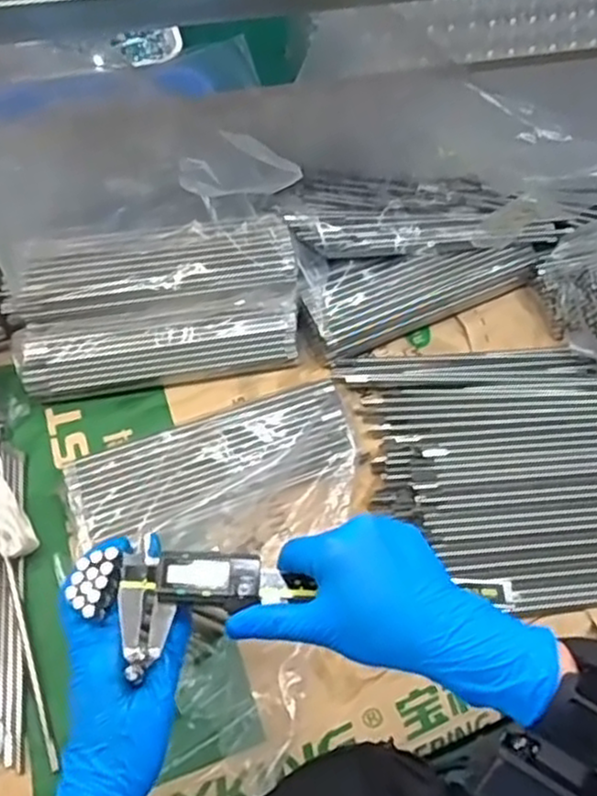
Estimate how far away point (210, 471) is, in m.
0.68
